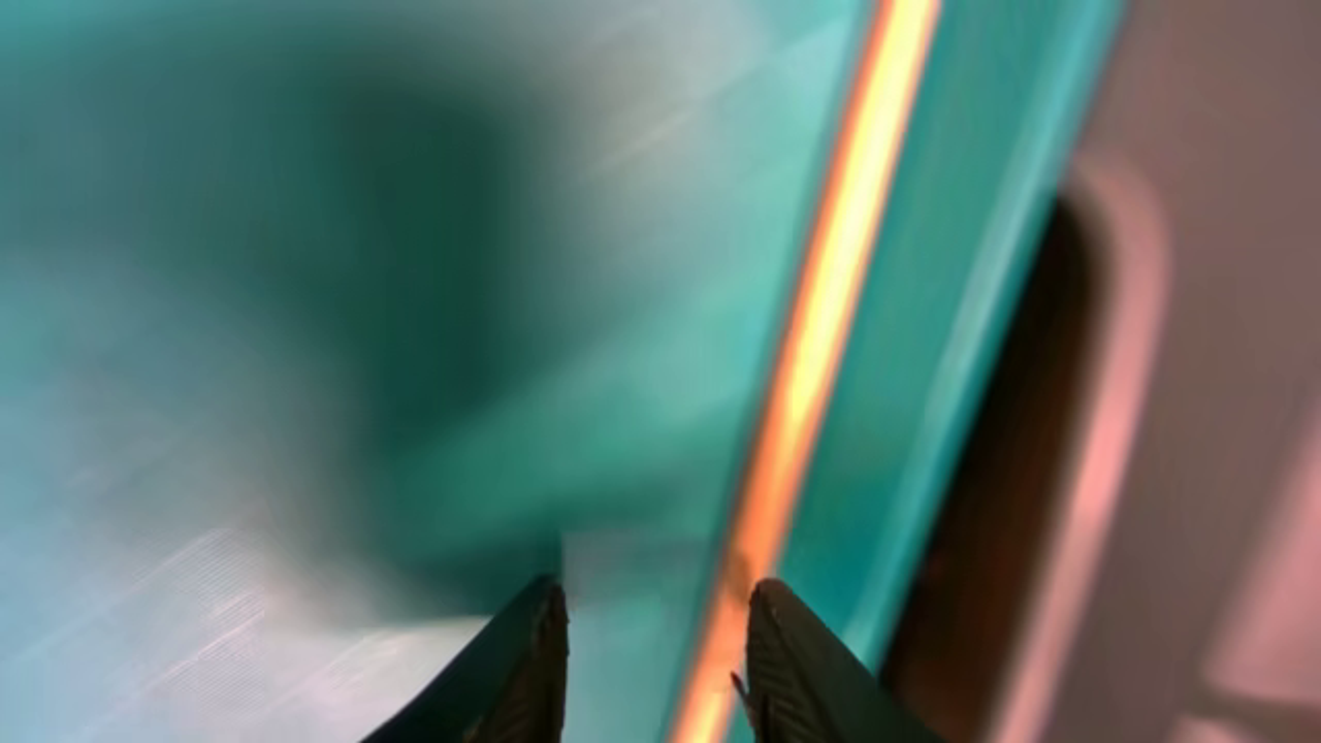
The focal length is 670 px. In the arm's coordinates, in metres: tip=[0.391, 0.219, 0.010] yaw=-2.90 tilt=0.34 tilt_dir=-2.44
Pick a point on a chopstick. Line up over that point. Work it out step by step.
Chopstick: at (818, 329)
Spot straight below the gripper: (634, 576)
Offset right in the image ~ 0.027 m
Offset up in the image ~ 0.039 m
Image right, in the arm's axes = (cos(yaw), sin(yaw)) = (cos(-2.90), sin(-2.90)) = (-0.971, -0.239)
Image up, in the arm's axes = (-sin(yaw), cos(yaw)) = (0.239, -0.971)
Move = offset right * image right + offset up * image up = 0.027 * (-0.971, -0.239) + 0.039 * (0.239, -0.971) = (-0.017, -0.044) m
Goal = tip + move = (0.391, 0.219) + (-0.017, -0.044) = (0.374, 0.175) m
Length of the move = sqrt((-0.017)**2 + (-0.044)**2) = 0.047 m
Lined up already (within 0.02 m)? 0.047 >= 0.02, so no
